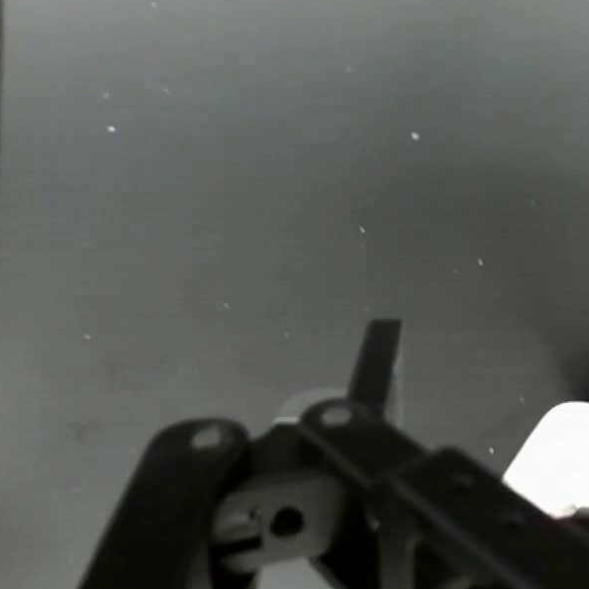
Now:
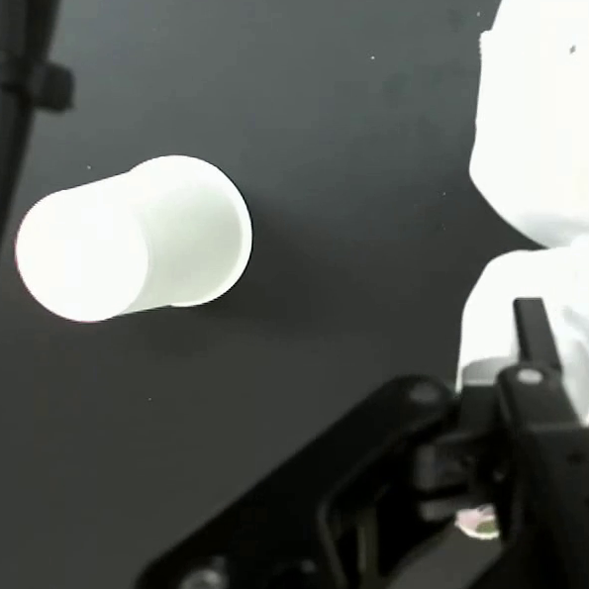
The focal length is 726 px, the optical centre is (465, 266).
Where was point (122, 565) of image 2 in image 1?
out of view
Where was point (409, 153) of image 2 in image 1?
[139, 447]
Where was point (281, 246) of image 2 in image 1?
out of view
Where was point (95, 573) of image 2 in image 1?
out of view
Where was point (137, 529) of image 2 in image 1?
out of view
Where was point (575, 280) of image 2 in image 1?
moved
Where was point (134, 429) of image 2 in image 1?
out of view
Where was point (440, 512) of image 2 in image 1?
on the gripper
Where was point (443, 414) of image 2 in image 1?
on the gripper
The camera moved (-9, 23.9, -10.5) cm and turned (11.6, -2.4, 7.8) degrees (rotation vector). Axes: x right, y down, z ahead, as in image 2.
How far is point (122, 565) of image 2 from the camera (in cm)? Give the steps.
Match in image 1: out of view, so can't triangulate
Depth ~ 47.3 cm
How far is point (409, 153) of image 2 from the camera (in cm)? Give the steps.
Match in image 1: (139, 447)
Lens distortion: small
With the camera's turn undone = (139, 447) rotated by (-11.6, 2.4, -7.8) degrees = (190, 653)
Parallax in y = 653 - 153 = 500 px
Pixels from centre = 653 - 266 = 387 px
Depth = (focal length * move down - pixels from centre * move ahead) / parallax = (726 * 23.9 - 387 * (-10.5)) / 500 = (17351.4 - (-4063.5)) / 500 = 21414.9 / 500 = 42.8 cm
